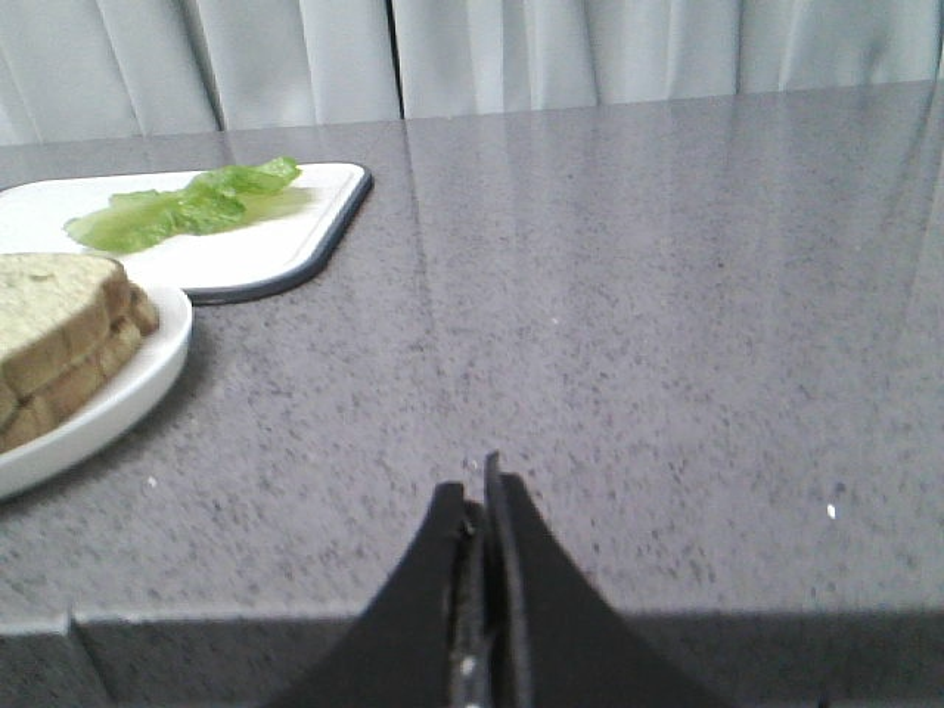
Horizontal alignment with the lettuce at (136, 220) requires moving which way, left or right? left
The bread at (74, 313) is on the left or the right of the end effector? left
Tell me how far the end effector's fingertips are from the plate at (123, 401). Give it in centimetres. 20.1
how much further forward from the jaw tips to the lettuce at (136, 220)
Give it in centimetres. 35.1
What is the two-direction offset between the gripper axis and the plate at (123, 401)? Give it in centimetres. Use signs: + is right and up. (-13.1, -4.6)
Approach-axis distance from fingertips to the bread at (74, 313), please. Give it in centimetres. 17.7
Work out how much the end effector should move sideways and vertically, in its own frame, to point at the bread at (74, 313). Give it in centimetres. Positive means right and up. (-16.1, -2.3)
